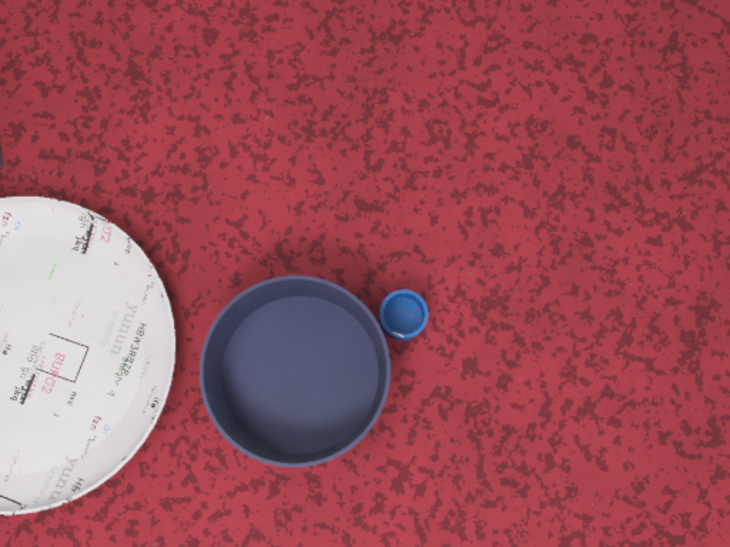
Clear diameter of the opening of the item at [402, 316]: 1 inch
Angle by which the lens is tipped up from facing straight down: 9°
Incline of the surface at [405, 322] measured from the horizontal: 0°
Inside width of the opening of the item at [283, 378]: 4 inches
